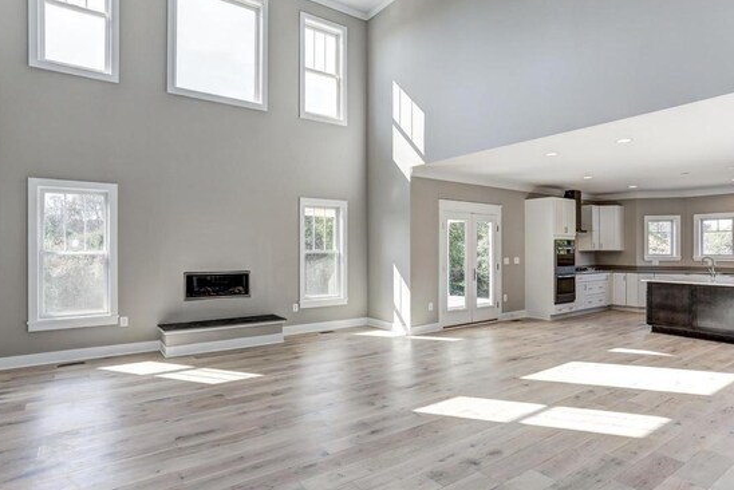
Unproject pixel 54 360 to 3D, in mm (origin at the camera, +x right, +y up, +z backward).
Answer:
(-3634, -1346, -4717)

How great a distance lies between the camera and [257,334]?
5774 mm

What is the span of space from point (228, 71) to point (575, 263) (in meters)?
7.80

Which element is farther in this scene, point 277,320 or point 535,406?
point 277,320

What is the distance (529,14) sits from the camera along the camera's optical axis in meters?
5.04

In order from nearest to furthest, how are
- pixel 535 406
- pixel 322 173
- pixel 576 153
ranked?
pixel 535 406, pixel 576 153, pixel 322 173

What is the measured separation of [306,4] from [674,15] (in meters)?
5.03

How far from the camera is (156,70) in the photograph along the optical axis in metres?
5.45

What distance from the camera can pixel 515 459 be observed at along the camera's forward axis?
2.65 metres

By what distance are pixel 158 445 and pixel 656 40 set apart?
5.32 meters

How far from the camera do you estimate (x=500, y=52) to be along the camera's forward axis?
5351 mm

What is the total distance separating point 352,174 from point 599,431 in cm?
528

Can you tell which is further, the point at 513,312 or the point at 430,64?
the point at 513,312

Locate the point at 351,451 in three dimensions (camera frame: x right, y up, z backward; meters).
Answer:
(-0.10, -1.35, -2.72)

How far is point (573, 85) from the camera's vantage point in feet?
15.1

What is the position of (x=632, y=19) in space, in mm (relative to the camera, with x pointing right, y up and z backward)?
(2522, 2147, -4172)

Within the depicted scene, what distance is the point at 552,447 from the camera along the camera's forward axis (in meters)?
2.83

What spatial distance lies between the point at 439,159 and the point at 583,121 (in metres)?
1.97

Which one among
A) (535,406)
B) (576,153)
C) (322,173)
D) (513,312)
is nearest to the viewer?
(535,406)

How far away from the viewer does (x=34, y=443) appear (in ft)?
9.04

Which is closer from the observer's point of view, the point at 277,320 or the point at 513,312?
the point at 277,320

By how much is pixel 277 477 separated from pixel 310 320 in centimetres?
441

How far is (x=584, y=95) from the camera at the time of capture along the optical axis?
452cm
